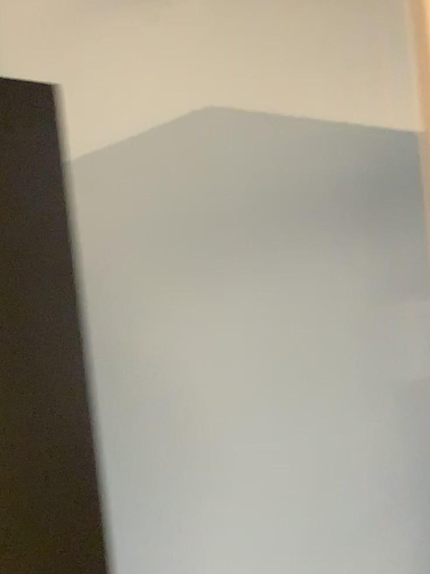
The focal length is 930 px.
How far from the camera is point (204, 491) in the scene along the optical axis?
6.56ft

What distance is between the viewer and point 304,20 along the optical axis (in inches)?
92.9

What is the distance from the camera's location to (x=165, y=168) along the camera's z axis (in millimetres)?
2036

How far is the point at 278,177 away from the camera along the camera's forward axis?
2.28 m

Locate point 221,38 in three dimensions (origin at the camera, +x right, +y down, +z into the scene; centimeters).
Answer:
(1, -57, 220)

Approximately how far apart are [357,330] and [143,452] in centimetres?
78

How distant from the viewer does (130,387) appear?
189 centimetres

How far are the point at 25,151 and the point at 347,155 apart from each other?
4.94ft

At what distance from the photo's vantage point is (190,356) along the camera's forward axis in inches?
79.6

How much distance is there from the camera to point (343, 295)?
2.42 metres

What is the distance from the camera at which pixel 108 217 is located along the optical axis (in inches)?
75.0

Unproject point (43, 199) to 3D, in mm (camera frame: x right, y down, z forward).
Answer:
(-202, -102, 1089)

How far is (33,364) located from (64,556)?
8.9 inches

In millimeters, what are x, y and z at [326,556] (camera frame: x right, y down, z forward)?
(274, 663, 2247)

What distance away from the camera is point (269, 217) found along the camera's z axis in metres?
2.25
